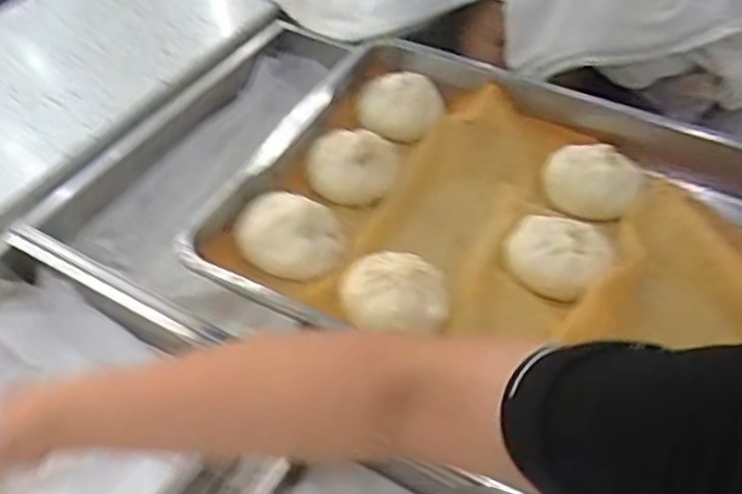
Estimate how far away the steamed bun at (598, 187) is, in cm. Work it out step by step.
Endpoints: (540, 178), (644, 178)
Real size ≈ 10.1 cm
Size in the image = 644 - 540 = 104 px
Focal length ≈ 730 px
Depth = focal length * real size / size in the image = 730 * 10.1 / 104 = 70.9 cm
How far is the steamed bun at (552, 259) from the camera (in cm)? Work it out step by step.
Endpoints: (502, 258), (614, 258)
Real size ≈ 9.8 cm
Size in the image = 614 - 502 = 112 px
Depth = focal length * real size / size in the image = 730 * 9.8 / 112 = 63.9 cm
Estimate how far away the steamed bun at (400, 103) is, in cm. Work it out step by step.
Endpoints: (356, 107), (445, 107)
Real size ≈ 9.5 cm
Size in the image = 445 - 356 = 89 px
Depth = focal length * real size / size in the image = 730 * 9.5 / 89 = 77.9 cm
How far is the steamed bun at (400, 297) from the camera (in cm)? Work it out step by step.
Endpoints: (337, 293), (449, 293)
Real size ≈ 9.3 cm
Size in the image = 449 - 337 = 112 px
Depth = focal length * real size / size in the image = 730 * 9.3 / 112 = 60.6 cm
